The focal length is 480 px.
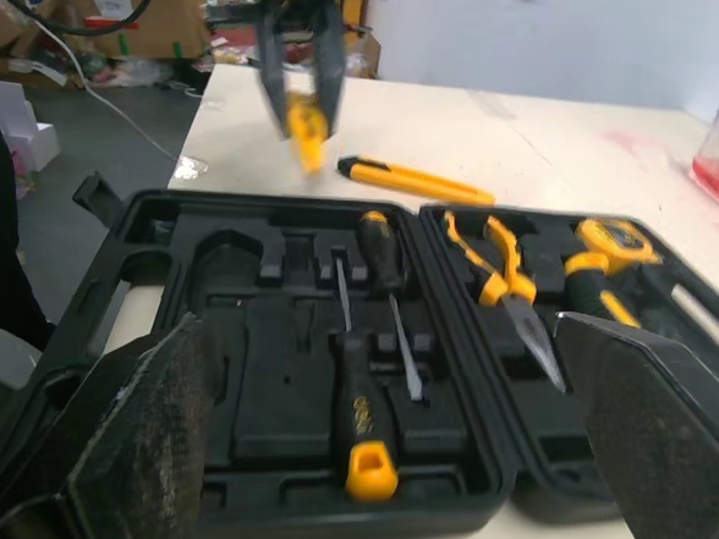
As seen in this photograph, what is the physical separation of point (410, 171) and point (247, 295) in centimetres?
22.8

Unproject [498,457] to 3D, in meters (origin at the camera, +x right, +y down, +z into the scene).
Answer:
(0.055, 0.075, 0.189)

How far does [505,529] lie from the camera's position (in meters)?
0.190

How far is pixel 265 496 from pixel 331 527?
0.106 ft

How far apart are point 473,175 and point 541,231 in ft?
0.505

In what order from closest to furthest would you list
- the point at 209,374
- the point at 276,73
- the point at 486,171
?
the point at 209,374 → the point at 276,73 → the point at 486,171

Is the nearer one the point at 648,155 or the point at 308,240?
the point at 308,240

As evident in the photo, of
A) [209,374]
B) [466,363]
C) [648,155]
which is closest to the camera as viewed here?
[209,374]

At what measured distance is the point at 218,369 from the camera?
0.096 meters

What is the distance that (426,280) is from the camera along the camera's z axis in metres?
0.284

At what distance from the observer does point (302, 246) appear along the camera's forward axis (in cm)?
31.7

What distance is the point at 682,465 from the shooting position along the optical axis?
2.45 inches

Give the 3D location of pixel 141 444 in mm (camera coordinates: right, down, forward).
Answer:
(-28, 22, 60)

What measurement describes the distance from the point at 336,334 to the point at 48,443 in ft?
0.621

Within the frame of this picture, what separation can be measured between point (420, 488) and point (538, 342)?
4.02 inches

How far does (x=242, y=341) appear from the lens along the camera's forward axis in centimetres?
24.6

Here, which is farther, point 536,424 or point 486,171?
point 486,171

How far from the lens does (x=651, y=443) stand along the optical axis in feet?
0.226

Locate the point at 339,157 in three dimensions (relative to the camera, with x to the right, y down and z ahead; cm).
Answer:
(-2.0, -11.1, 47.9)

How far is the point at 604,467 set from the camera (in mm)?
82

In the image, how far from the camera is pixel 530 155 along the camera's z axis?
55.5 centimetres

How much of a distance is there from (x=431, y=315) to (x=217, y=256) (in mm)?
138

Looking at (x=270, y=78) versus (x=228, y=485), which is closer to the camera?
(x=228, y=485)
